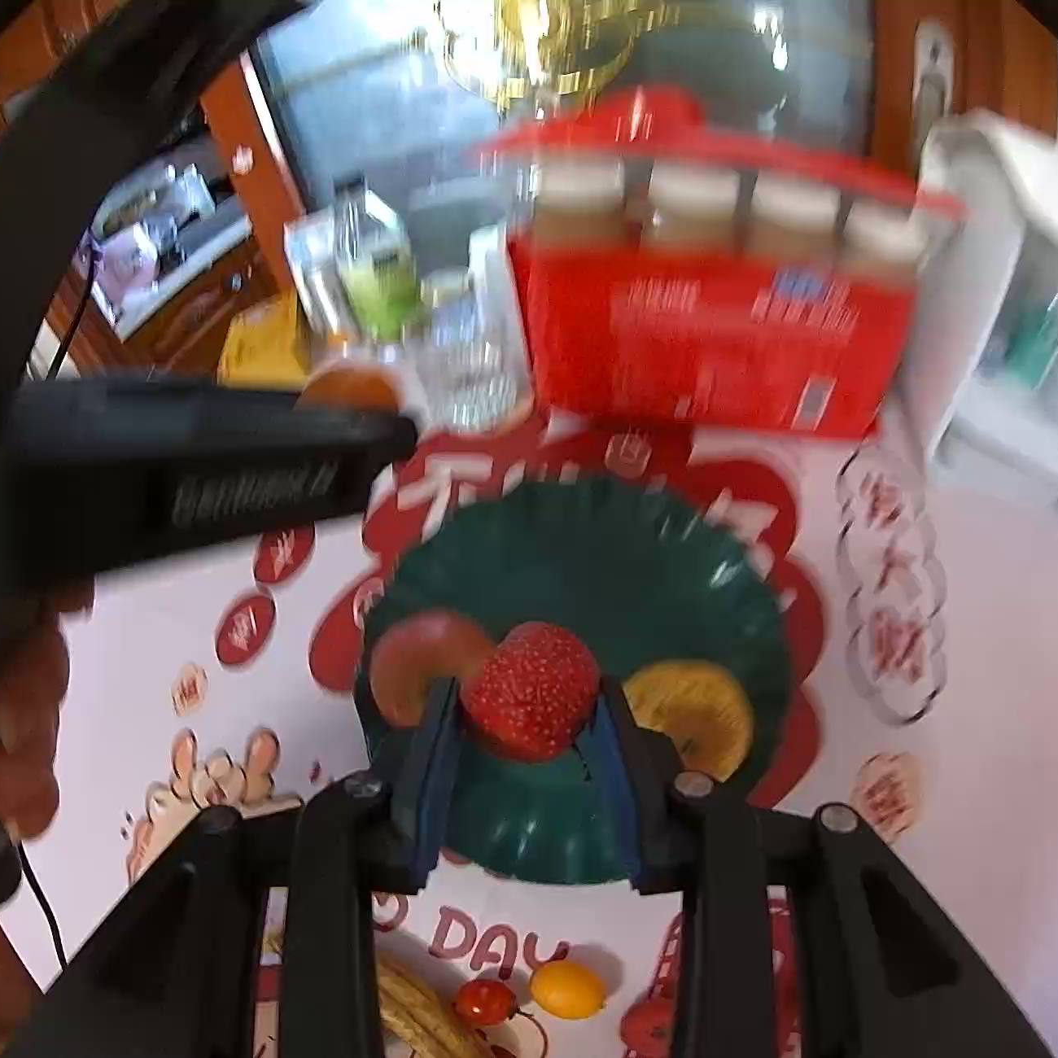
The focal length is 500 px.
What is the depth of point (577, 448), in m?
0.370
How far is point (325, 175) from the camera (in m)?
0.411
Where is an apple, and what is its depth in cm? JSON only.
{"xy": [411, 659], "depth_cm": 22.7}
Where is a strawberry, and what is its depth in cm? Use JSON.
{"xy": [530, 688], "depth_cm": 11.0}
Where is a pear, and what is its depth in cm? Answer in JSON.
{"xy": [692, 714], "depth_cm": 19.5}
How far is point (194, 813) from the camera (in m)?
0.251
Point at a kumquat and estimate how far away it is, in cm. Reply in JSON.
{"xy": [566, 987], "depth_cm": 16.4}
